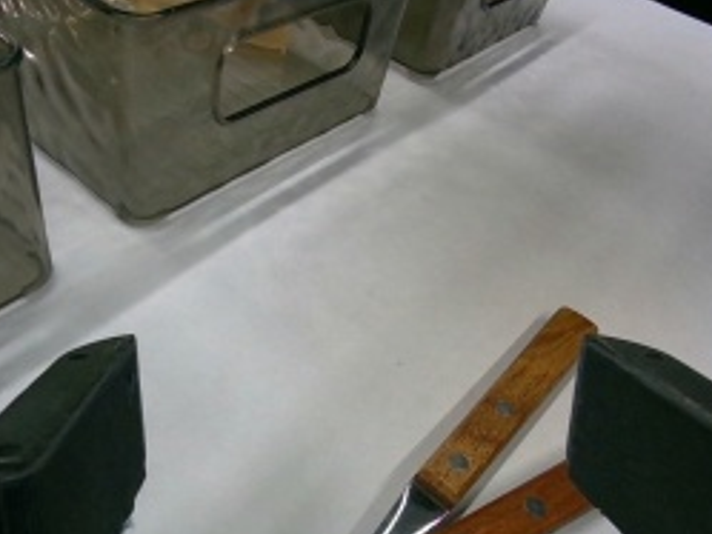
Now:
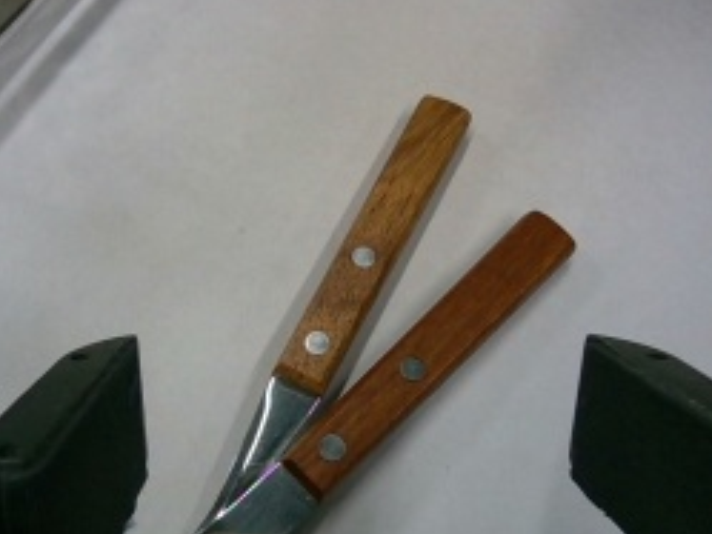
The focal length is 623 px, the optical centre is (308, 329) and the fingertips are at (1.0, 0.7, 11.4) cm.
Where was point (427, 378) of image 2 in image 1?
[547, 519]
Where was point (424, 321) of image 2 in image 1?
[549, 472]
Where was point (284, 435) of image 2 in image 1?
[417, 529]
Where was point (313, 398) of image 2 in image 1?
[445, 506]
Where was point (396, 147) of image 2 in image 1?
[536, 336]
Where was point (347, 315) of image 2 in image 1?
[485, 448]
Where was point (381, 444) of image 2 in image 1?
out of view
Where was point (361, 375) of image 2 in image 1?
[489, 500]
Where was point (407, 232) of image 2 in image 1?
[539, 400]
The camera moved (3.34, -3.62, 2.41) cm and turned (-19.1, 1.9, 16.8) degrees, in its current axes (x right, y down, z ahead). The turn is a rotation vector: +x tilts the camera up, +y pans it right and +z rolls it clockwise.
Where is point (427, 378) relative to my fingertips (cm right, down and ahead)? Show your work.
In image 1: (547, 519)
Lens distortion: small
With the camera's turn undone = (547, 519) rotated by (19.1, -1.9, -16.8) degrees = (531, 237)
Parallax in y = 237 - 378 = -141 px
Pixels from centre = 237 - 329 = -92 px
Depth = (focal length × move down - pixels from centre × move ahead) / parallax = (623 × (-3.62) - (-92) × 2.41) / (-141) = (-2255.26 - (-221.72)) / (-141) = -2033.54 / (-141) = 14.4 cm
Right of the camera = (x - centre x) × depth / focal length = (427 - 308) × 14.4 / 623 = 2.8 cm
Down from the camera = (y - centre y) × depth / focal length = (378 - 329) × 14.4 / 623 = 1.1 cm
Offset = (right, down, depth) - fingertips = (2.8, 1.1, 14.4) - (1.0, 0.7, 11.4) = (1.8, 0.4, 3.0) cm
Between the fingers? no
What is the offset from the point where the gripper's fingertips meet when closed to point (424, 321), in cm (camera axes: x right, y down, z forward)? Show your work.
In image 1: (549, 472)
Lens distortion: small
With the camera's turn undone = (549, 472) rotated by (19.1, -1.9, -16.8) degrees = (526, 192)
Parallax in y = 192 - 321 = -129 px
Pixels from centre = 192 - 329 = -137 px
Depth = (focal length × move down - pixels from centre × move ahead) / parallax = (623 × (-3.62) - (-137) × 2.41) / (-129) = (-2255.26 - (-330.17)) / (-129) = -1925.09 / (-129) = 14.9 cm
Right of the camera = (x - centre x) × depth / focal length = (424 - 308) × 14.9 / 623 = 2.8 cm
Down from the camera = (y - centre y) × depth / focal length = (321 - 329) × 14.9 / 623 = -0.2 cm
Offset = (right, down, depth) - fingertips = (2.8, -0.2, 14.9) - (1.0, 0.7, 11.4) = (1.8, -0.9, 3.5) cm
Between the fingers? no
